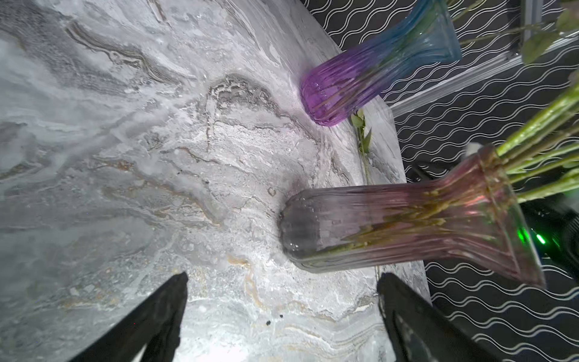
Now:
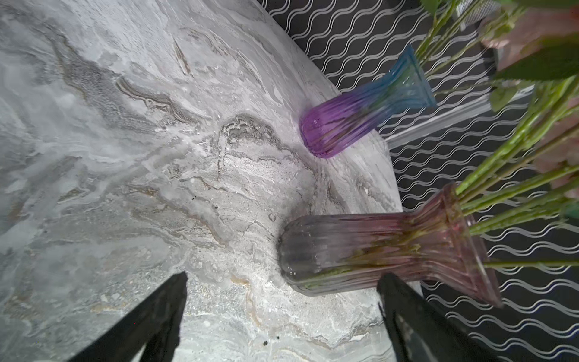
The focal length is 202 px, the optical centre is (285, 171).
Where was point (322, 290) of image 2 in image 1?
[327, 268]
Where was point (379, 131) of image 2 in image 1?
[384, 98]
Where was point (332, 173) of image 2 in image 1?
[335, 142]
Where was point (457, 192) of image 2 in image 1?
[499, 155]
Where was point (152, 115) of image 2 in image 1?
[119, 72]
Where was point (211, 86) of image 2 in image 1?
[194, 39]
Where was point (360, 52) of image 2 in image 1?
[366, 4]
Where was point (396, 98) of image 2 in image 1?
[413, 50]
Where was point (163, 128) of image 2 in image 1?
[135, 89]
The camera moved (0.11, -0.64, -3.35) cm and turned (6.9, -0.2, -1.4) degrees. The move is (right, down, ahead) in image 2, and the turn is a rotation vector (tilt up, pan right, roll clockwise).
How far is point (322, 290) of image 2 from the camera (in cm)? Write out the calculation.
Match in image 1: (327, 268)
Lens distortion: small, but non-square pixels can throw off triangulation
Depth ≈ 24.8 cm
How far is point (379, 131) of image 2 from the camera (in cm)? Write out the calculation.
Match in image 1: (384, 98)
Lens distortion: small
Without the rotation = (384, 98) rotated by (-6.9, 0.2, 1.4) degrees = (383, 127)
Disparity in x = 383 − 379 = 4 px, too small to triangulate
Depth ≈ 87.1 cm
